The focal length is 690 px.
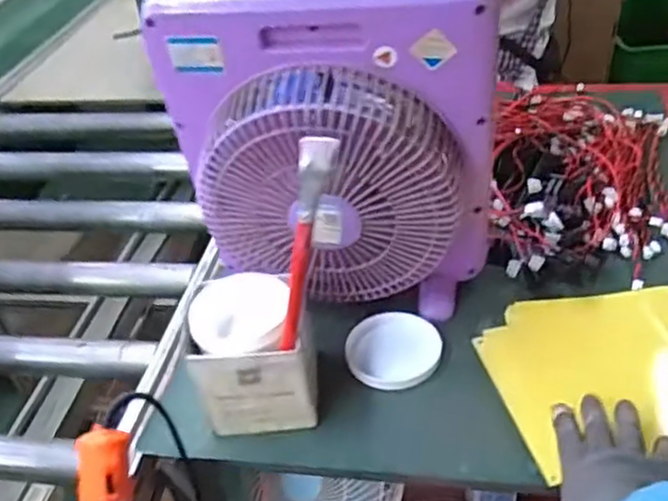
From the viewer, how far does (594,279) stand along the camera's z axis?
0.77 metres

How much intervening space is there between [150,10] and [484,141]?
12.87 inches

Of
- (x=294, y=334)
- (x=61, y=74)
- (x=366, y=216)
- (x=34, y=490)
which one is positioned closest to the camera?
(x=294, y=334)

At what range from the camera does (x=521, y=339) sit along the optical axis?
694 mm

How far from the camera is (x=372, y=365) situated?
2.332ft

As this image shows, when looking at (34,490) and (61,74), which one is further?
(61,74)

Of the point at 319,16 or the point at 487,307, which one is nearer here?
the point at 319,16

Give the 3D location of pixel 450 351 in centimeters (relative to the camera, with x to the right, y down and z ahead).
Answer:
(12.2, 10.6, 70.7)

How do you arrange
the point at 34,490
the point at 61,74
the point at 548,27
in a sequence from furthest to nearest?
1. the point at 61,74
2. the point at 548,27
3. the point at 34,490

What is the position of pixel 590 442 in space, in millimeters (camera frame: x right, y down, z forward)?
(212, 159, 554)

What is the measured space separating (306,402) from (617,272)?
0.40 m

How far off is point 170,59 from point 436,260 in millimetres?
319

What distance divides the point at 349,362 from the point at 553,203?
1.088 ft

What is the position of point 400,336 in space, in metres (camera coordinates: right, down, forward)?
(0.072, 0.093, 0.738)

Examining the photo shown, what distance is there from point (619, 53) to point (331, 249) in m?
1.73

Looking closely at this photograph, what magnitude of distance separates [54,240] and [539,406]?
5.162 feet

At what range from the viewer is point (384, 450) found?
0.64 meters

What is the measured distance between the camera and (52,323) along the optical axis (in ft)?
4.98

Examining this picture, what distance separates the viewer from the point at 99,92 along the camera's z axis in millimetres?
1783

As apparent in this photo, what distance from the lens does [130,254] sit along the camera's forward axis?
143.2 cm

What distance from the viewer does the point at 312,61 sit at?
617 millimetres

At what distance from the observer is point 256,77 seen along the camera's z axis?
632 millimetres

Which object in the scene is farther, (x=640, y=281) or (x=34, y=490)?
(x=34, y=490)
